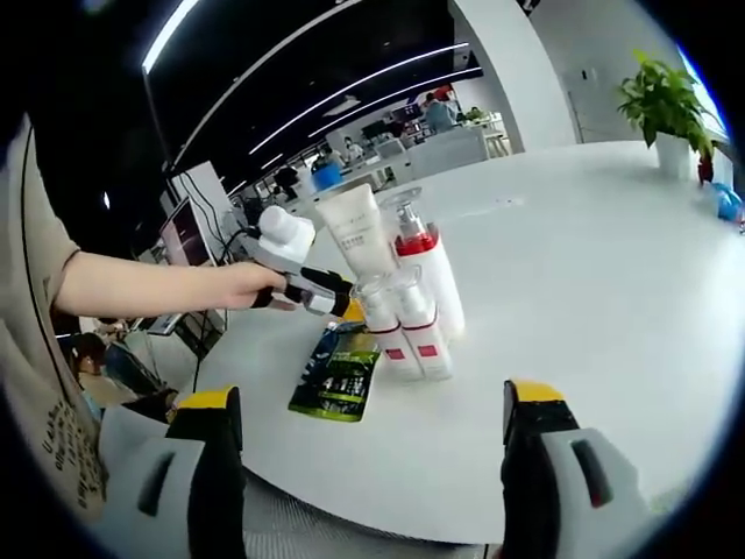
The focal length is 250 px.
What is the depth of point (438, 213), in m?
0.60
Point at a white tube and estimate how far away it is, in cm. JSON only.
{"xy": [350, 214], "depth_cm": 21.6}
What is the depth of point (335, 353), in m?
0.32
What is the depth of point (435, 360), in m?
0.20
